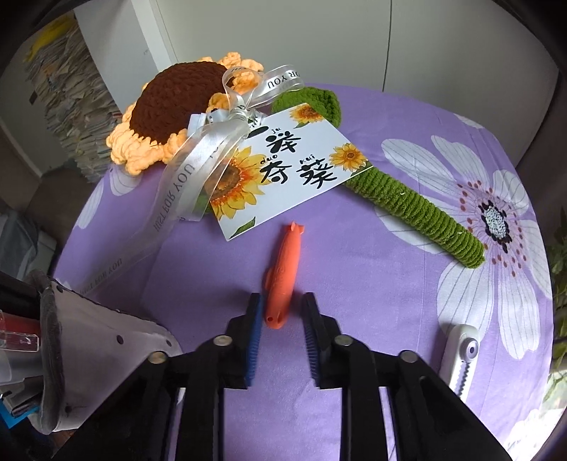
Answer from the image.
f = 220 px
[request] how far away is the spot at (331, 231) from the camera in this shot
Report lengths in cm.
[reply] 14.7 cm or so.
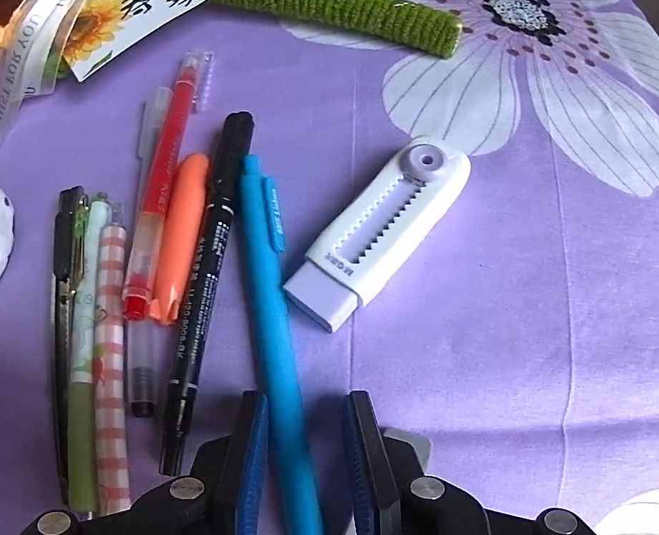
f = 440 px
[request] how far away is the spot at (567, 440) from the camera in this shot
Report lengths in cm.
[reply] 11.5 cm or so.
